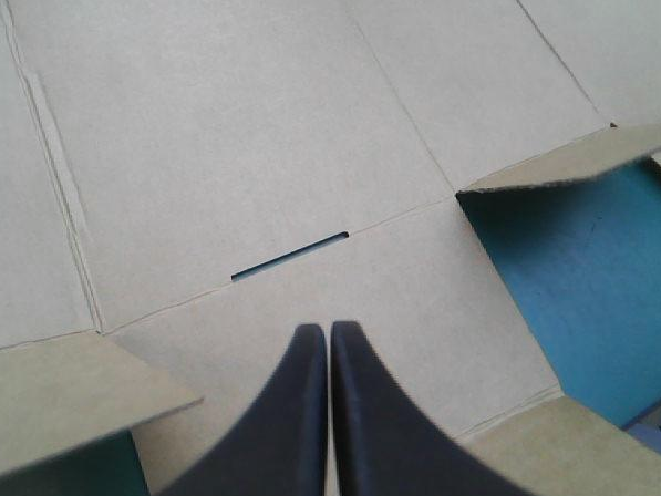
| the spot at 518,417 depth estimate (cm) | 24.8 |
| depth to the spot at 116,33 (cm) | 29.4 |
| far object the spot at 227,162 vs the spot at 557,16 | spot at 557,16 |
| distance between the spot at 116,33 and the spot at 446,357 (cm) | 24.1 |
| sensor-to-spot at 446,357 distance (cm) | 25.4 |
